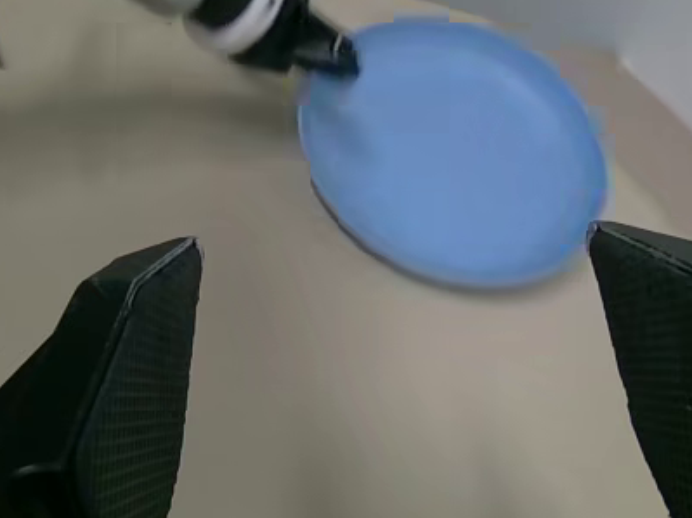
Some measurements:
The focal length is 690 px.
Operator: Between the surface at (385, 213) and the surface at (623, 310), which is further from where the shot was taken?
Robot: The surface at (385, 213).
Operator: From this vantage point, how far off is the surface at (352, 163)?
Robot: Approximately 15.8 inches.
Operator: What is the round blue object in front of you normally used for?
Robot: Serving or holding food
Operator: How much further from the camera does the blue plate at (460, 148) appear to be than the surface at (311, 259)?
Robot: Approximately 3.6 inches.
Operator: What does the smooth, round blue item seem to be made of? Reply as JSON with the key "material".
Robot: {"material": "plastic"}
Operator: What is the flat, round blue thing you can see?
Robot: A plate
